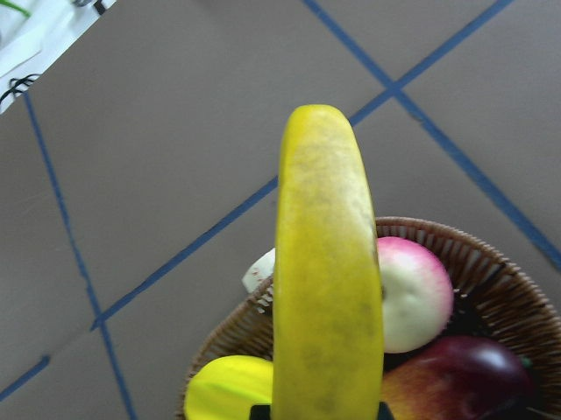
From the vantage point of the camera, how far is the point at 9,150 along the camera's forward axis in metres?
0.629

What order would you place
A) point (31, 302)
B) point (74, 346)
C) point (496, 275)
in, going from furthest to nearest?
point (31, 302)
point (74, 346)
point (496, 275)

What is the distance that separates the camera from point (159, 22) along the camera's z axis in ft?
1.813

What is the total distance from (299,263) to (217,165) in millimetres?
360

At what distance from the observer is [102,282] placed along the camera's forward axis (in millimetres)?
482

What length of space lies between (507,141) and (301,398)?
1.033 ft

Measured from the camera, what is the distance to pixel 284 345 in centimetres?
10.4

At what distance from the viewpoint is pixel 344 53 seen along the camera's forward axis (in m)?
0.420

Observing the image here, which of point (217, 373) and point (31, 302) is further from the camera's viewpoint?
point (31, 302)

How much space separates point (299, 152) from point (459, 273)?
0.230m

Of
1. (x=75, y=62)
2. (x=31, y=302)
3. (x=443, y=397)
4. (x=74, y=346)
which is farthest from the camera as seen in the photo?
(x=75, y=62)

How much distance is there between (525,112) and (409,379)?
0.235m

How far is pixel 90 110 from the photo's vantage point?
0.568 m

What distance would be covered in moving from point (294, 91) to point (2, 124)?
51.6cm

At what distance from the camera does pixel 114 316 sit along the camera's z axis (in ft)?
1.513

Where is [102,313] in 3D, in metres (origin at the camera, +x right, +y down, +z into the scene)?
(-0.208, 0.122, 0.470)

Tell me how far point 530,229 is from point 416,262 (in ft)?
0.387

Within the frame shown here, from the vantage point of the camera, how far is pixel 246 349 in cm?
35.0

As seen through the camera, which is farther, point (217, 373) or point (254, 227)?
point (254, 227)

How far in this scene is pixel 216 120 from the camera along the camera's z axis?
0.469 meters

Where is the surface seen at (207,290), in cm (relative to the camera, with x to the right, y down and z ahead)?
(-7.7, 8.5, 41.9)

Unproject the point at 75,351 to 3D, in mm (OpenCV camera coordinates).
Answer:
(-240, 167, 473)

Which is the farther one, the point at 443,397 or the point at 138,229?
the point at 138,229
